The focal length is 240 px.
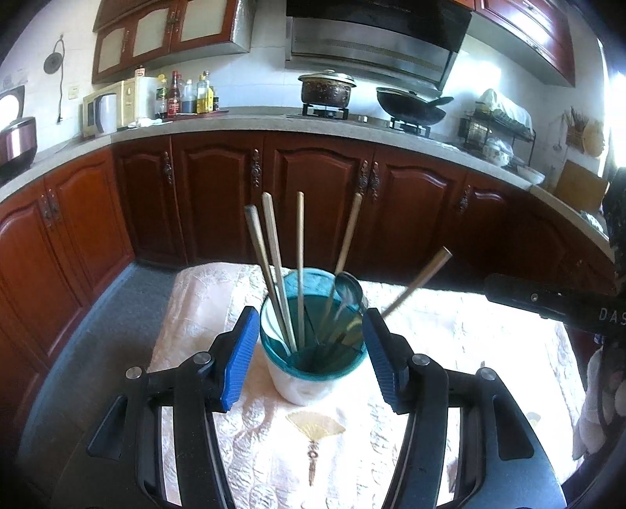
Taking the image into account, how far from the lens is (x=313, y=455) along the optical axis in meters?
0.211

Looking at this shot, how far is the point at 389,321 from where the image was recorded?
0.372 m

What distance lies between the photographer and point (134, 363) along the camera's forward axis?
28.06 inches

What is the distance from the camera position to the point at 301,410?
0.262 metres

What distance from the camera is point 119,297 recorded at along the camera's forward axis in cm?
95.9

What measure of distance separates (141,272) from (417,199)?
1434 mm

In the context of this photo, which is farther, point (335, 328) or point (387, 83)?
point (387, 83)

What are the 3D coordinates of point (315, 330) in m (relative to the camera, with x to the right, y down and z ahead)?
(0.008, 0.089, 0.284)

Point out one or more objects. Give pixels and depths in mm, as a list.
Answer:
- metal spoon [348, 290]: 260 mm
- cloth-covered table [274, 450]: 210 mm
- teal utensil holder [313, 352]: 261 mm
- wooden-handled utensil [419, 282]: 197 mm

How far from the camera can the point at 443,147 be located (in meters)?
0.715

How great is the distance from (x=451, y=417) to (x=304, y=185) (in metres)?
0.825

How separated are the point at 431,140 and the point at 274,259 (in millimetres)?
947

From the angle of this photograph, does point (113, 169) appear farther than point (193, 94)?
No

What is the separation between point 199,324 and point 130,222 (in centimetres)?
104.8

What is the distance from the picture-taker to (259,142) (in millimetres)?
783

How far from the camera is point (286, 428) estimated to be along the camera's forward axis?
23.8 cm

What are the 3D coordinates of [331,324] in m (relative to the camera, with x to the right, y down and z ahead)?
(0.028, 0.082, 0.280)

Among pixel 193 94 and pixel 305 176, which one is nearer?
pixel 305 176
